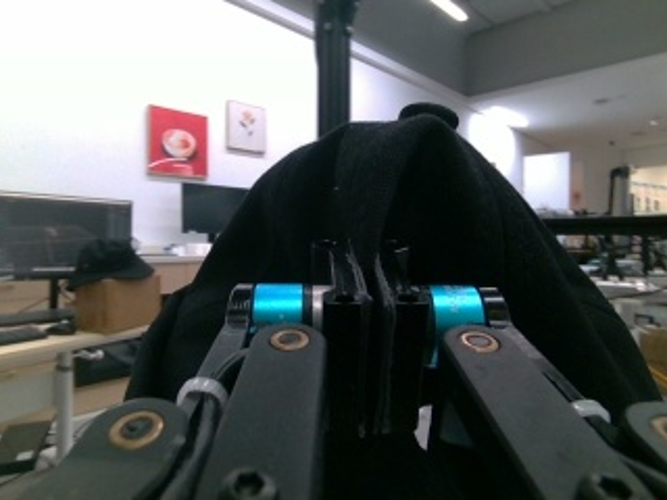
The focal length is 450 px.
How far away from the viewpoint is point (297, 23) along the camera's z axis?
13.656 feet

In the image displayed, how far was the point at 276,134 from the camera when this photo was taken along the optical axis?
13.107 ft

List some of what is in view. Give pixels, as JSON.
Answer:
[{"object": "cap", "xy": [453, 207]}]

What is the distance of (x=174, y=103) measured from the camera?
3314 mm

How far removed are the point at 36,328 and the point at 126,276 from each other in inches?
13.21

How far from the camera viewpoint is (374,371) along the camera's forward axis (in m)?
0.088

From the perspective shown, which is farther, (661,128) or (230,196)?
(661,128)

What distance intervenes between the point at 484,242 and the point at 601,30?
6.076m

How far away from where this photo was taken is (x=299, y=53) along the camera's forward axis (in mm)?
4238

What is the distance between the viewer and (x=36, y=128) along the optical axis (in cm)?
264.6

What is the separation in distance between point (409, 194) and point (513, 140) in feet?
21.417

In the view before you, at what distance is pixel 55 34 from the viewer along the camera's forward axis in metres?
2.734

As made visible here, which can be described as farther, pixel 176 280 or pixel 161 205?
pixel 161 205

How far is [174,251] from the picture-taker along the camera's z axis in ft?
10.023

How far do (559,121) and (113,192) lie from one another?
535.9 centimetres

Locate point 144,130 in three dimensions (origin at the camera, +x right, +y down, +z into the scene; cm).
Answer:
(-133.8, -84.9, 313.9)

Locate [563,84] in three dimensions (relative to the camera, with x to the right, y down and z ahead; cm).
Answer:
(263.2, -189.9, 527.8)

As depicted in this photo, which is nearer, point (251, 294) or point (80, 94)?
point (251, 294)
